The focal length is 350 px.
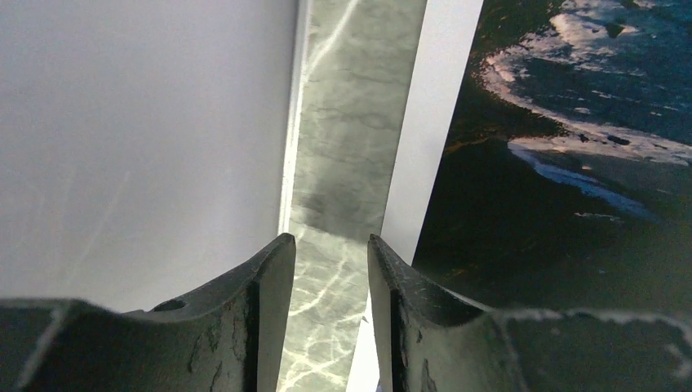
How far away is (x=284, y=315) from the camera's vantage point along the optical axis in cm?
12.3

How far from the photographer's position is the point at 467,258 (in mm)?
144

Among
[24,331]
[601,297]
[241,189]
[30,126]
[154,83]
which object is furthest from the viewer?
[241,189]

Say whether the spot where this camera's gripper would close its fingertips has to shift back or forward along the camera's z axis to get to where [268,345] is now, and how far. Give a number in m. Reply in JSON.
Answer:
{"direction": "back", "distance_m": 0.051}

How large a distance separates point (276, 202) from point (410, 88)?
0.288 feet

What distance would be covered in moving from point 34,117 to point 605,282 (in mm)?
183

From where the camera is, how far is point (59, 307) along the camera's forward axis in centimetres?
3.4

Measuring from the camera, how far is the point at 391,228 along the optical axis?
14.7 cm

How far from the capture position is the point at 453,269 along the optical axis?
0.487 feet

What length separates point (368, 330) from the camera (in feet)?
0.572

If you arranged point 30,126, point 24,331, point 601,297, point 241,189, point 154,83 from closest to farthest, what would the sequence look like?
point 24,331 < point 30,126 < point 154,83 < point 601,297 < point 241,189

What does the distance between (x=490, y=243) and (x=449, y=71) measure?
6.8 cm

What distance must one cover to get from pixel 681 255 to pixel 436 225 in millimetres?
80

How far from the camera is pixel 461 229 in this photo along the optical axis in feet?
0.458

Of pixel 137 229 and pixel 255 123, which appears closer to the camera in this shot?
pixel 137 229

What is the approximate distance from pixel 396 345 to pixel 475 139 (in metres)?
0.080

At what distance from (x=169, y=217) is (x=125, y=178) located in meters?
0.026

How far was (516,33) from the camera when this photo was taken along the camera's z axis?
0.106m

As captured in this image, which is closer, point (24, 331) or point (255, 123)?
point (24, 331)

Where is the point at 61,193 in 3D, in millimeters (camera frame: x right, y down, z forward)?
(-76, -1, 93)

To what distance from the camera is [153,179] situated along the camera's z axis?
12.0cm

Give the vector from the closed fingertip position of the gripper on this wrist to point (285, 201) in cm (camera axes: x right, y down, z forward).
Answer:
(-2.2, -1.6, 1.7)

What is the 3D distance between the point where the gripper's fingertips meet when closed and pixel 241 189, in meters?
0.049

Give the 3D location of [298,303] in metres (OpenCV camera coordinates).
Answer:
(-0.025, 0.055, 0.186)

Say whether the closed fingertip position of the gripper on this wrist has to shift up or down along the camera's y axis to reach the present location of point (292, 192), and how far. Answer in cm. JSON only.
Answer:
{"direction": "up", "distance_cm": 2.0}

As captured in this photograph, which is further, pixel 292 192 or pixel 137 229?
pixel 292 192

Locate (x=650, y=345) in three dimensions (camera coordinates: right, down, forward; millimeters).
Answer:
(28, 13, 32)
